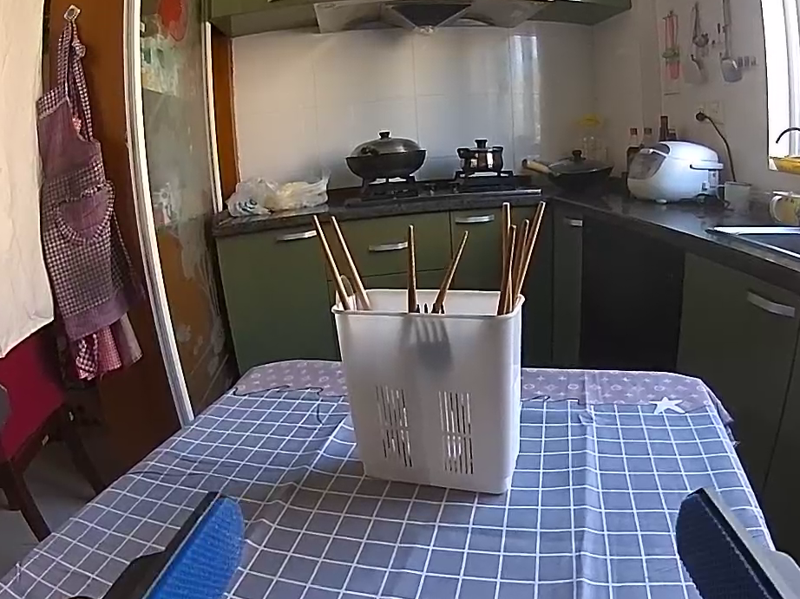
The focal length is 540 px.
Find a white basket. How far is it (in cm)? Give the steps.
Position in the image: (431, 380)
Opposite edges: (346, 387), (519, 393)
Span in the image = √((519 - 346)² + (393 - 387)²) = 173 px
Actual span ≈ 13.7 cm
Distance from the camera = focal length × actual span / span in the image = 540 × 13.7 / 173 = 42.8 cm
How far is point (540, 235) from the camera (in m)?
1.963
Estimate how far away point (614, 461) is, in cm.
46.1
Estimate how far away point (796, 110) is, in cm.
133.1
